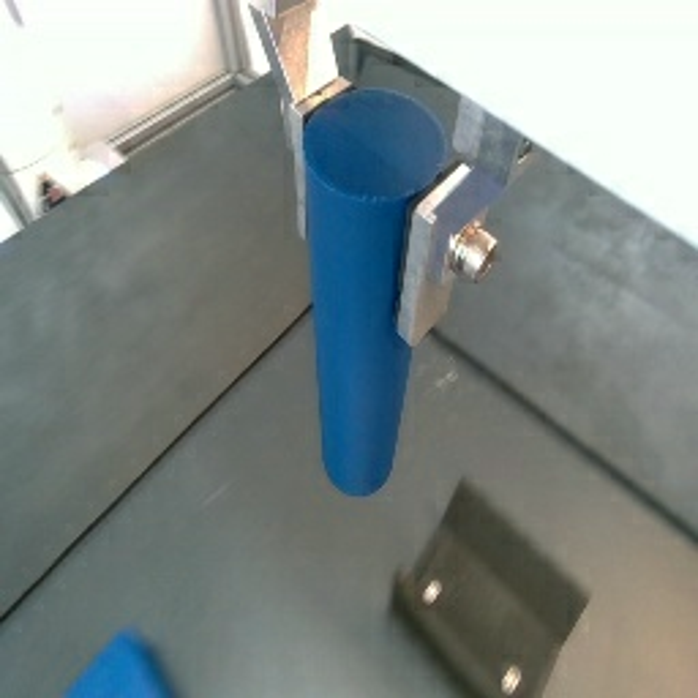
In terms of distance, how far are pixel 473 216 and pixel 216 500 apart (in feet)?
1.262

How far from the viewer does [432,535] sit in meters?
0.403

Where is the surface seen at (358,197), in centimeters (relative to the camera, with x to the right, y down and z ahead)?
(0.5, -3.0, 11.1)

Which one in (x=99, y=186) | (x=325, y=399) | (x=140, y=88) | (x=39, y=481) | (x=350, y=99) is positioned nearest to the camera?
(x=350, y=99)

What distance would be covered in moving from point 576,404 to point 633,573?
12.5cm

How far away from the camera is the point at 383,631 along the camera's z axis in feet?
1.196

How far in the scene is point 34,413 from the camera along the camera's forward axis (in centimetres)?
39.2

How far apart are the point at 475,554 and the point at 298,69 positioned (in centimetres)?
35.5

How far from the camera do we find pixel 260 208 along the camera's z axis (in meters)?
0.513

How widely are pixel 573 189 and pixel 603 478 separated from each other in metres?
0.224

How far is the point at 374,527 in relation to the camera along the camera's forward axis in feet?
1.345

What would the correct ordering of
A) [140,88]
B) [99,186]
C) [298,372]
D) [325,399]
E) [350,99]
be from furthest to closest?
[140,88], [298,372], [99,186], [325,399], [350,99]

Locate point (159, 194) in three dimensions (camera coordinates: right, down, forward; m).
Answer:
(-0.193, -0.126, 0.453)

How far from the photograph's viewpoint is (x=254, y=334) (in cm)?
50.9

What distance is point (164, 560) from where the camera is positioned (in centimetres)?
40.2

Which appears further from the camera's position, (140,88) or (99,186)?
(140,88)

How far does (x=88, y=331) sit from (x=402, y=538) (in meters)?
0.340

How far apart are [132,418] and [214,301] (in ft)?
0.416

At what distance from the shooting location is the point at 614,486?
419 millimetres

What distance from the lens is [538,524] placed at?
40.4 cm

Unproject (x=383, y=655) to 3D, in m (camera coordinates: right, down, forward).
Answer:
(0.035, 0.191, 0.356)

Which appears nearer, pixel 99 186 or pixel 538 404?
pixel 99 186

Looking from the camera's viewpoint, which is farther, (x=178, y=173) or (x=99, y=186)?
(x=178, y=173)
